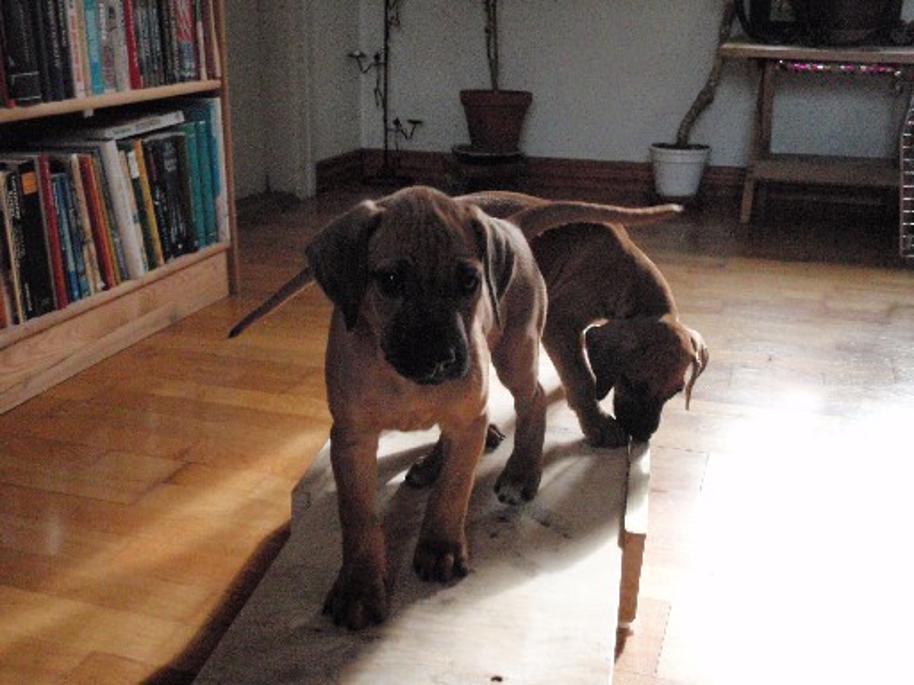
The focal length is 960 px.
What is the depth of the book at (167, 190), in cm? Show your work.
Edge pixels: (159, 139), (182, 255)
True span ≈ 28.0 cm
Span in pixels = √((182 − 159)² + (255 − 139)²) = 118 px
Depth = focal length × true span / span in pixels = 960 × 28.0 / 118 = 227.8 cm
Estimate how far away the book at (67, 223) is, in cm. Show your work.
Edge pixels: (59, 165), (78, 299)
True span ≈ 27.7 cm
Span in pixels = √((78 − 59)² + (299 − 165)²) = 135 px
Depth = focal length × true span / span in pixels = 960 × 27.7 / 135 = 197.0 cm
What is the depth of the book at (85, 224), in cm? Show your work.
Edge pixels: (71, 156), (97, 292)
True span ≈ 28.9 cm
Span in pixels = √((97 − 71)² + (292 − 156)²) = 138 px
Depth = focal length × true span / span in pixels = 960 × 28.9 / 138 = 201.0 cm
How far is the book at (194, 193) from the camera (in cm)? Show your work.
Edge pixels: (186, 122), (201, 248)
True span ≈ 31.0 cm
Span in pixels = √((201 − 186)² + (248 − 122)²) = 127 px
Depth = focal length × true span / span in pixels = 960 × 31.0 / 127 = 234.3 cm
